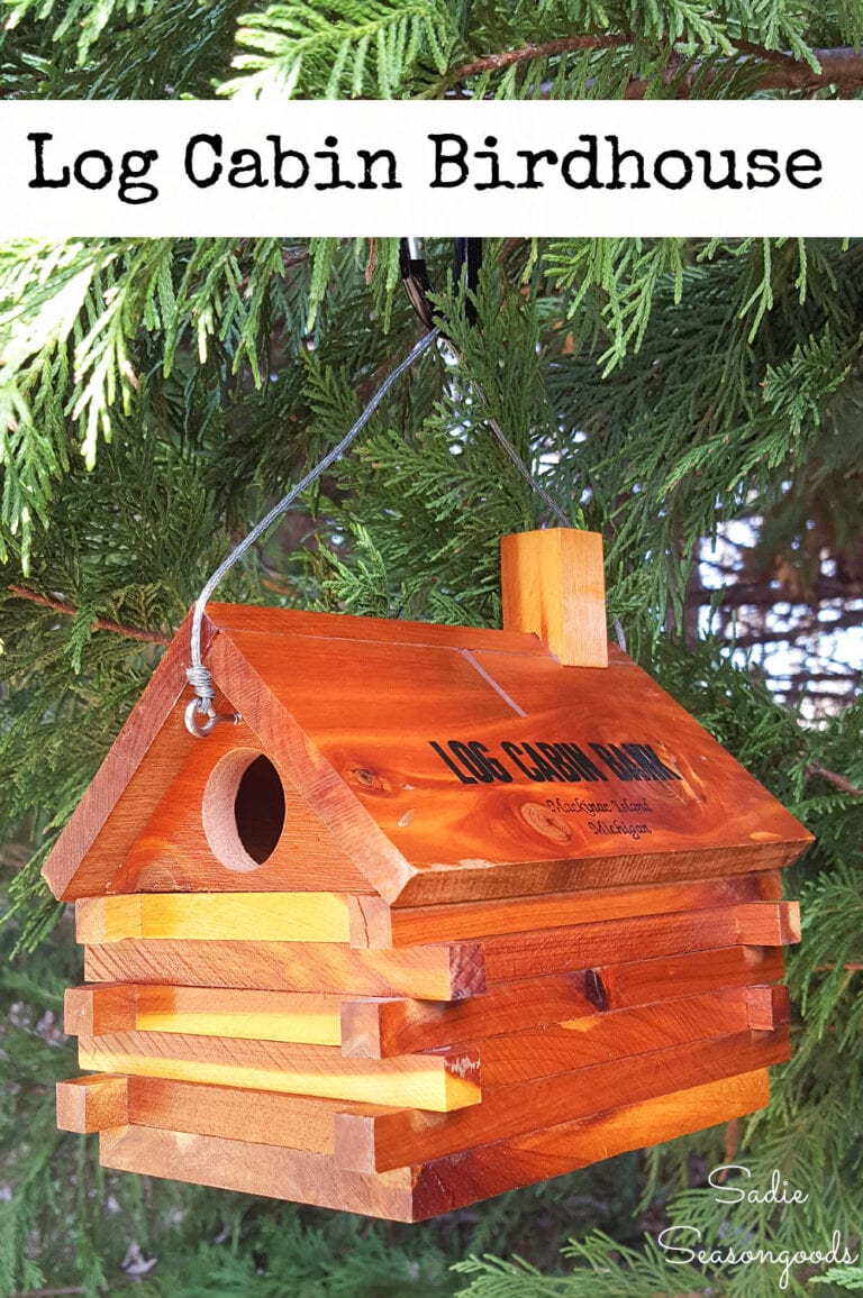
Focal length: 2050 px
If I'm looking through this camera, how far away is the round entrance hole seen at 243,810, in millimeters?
509 millimeters
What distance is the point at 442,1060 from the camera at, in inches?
15.9 inches
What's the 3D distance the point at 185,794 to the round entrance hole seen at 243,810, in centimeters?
5.9 centimeters
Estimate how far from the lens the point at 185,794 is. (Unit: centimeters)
45.1 centimeters
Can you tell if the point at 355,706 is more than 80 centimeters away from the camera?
nope
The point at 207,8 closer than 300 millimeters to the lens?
nope
